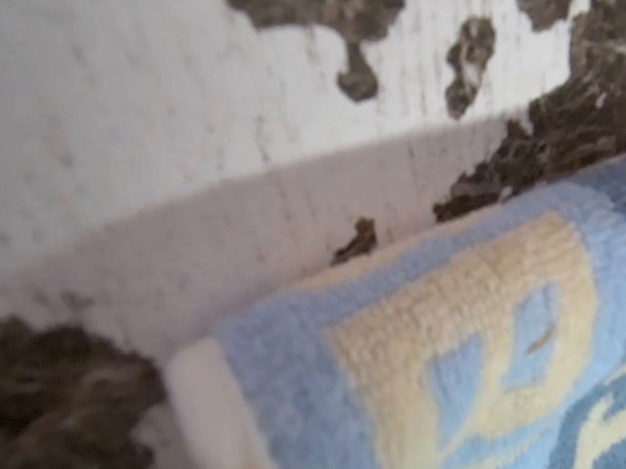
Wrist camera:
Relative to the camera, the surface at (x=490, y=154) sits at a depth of 76 mm.
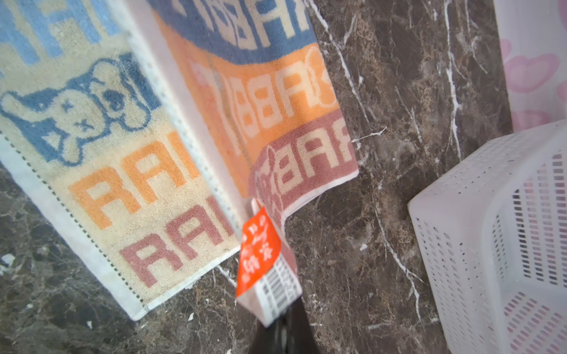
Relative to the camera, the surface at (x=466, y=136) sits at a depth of 301 mm.
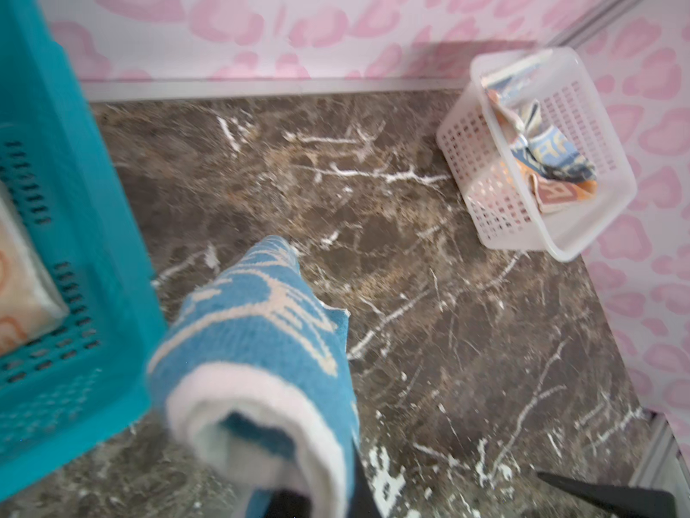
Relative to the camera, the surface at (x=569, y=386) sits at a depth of 519 mm.
